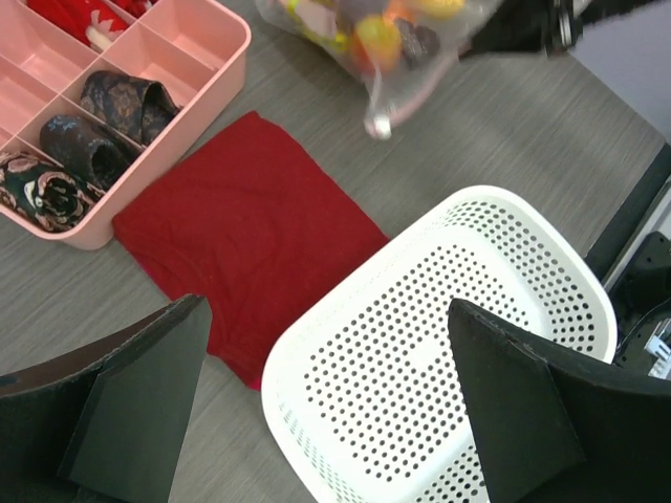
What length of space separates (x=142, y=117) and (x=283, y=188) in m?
0.16

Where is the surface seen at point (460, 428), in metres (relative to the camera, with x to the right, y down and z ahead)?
(0.138, 0.194, 0.455)

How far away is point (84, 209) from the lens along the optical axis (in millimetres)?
377

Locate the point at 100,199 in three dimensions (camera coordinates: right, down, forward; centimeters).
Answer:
(-22.6, -5.2, 39.1)

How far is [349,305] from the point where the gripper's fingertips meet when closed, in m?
0.32

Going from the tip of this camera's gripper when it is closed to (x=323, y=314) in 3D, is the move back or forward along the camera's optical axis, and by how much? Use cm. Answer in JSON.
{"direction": "forward", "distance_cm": 25.1}

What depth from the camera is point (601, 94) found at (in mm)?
624

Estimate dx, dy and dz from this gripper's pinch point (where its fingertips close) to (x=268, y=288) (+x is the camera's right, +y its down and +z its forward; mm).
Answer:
(-67, 18, 282)

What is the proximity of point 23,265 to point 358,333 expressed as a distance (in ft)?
1.19

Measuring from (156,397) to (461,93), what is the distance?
58.6 cm

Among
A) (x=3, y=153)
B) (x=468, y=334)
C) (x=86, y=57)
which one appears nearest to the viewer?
(x=468, y=334)

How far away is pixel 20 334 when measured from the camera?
410 mm

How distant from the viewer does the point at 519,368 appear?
0.304 feet

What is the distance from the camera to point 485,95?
58.4cm

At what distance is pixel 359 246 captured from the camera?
459 millimetres

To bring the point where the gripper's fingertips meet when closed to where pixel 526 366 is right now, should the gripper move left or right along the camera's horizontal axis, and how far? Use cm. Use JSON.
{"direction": "right", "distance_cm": 4.5}

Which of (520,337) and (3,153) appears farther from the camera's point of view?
(3,153)

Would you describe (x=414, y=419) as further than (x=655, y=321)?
No

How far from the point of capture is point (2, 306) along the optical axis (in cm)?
41.3

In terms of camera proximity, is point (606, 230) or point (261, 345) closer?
point (261, 345)

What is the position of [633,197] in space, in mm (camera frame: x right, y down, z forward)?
(432, -82, 591)

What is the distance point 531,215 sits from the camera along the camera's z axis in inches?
17.53

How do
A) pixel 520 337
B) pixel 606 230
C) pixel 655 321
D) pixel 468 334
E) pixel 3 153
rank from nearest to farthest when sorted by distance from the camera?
pixel 520 337, pixel 468 334, pixel 3 153, pixel 655 321, pixel 606 230

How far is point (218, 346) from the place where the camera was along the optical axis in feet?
1.35

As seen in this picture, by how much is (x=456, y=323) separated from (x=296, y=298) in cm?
30.6

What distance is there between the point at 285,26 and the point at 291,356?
17.06 inches

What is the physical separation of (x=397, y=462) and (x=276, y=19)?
0.57 metres
